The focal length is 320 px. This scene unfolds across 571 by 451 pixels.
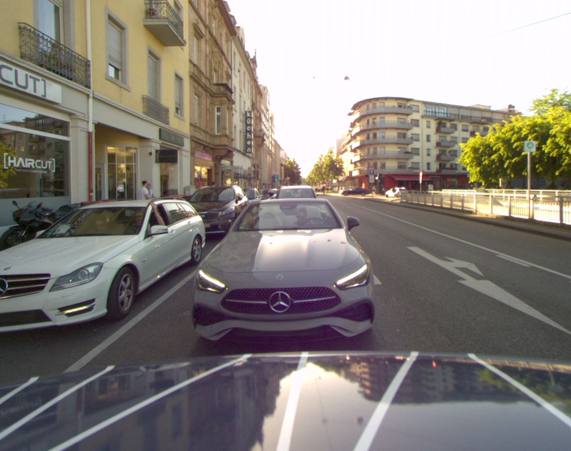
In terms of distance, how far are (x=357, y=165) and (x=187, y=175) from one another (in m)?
57.0

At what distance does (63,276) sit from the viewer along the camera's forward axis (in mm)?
3790

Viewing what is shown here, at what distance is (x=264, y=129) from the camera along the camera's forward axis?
54.4m

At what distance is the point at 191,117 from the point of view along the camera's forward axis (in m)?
19.2

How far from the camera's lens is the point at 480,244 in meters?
8.78

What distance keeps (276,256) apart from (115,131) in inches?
423

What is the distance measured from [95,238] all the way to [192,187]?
13214 millimetres

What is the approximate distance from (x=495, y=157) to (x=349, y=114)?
47.8 m

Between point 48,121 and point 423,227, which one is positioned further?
point 423,227

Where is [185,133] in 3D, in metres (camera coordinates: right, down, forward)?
(-5.58, -5.19, 18.21)

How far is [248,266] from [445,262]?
507cm

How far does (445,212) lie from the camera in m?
17.5

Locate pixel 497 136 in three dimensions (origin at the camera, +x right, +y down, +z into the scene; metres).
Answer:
(19.84, -8.29, 28.20)

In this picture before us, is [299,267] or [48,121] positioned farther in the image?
[48,121]

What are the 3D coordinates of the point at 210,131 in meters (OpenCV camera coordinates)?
(-5.34, -6.84, 23.28)

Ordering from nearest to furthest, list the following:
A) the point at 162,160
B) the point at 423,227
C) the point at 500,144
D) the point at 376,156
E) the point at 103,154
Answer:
the point at 423,227 < the point at 103,154 < the point at 162,160 < the point at 500,144 < the point at 376,156

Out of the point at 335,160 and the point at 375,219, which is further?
the point at 335,160

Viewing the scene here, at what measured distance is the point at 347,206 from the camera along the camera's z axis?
24.7 meters

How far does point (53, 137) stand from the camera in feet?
31.1

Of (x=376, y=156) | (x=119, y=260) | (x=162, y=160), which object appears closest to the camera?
(x=119, y=260)

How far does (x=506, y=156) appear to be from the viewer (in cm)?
2740

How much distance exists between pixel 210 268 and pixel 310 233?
6.56 ft

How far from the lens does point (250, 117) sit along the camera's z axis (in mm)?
35479
